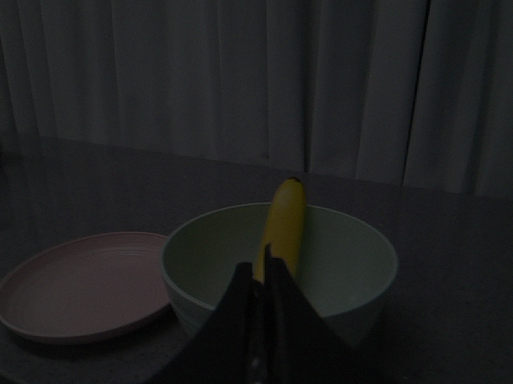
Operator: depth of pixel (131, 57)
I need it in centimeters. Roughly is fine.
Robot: 95 cm
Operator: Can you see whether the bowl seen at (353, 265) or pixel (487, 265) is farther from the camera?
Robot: pixel (487, 265)
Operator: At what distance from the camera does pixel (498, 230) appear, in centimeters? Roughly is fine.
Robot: 59 cm
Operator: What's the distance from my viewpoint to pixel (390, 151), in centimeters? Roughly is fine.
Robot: 76 cm
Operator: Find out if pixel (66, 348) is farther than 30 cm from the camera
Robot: yep
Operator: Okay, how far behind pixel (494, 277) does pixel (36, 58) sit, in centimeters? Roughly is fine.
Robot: 64 cm
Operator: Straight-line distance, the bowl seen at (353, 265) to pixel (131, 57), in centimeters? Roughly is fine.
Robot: 78 cm
